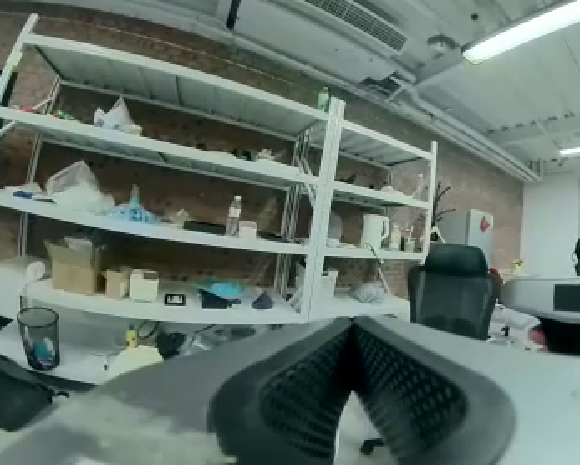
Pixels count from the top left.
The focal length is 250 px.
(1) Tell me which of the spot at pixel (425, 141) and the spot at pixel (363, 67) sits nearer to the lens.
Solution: spot at pixel (363, 67)
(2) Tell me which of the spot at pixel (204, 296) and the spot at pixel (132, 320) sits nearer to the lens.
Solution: spot at pixel (204, 296)
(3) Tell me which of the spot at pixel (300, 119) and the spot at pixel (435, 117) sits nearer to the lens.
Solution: spot at pixel (300, 119)
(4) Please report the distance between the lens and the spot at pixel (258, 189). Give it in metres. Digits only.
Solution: 1.93
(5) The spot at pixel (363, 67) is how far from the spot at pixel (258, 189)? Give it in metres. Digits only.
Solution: 1.31
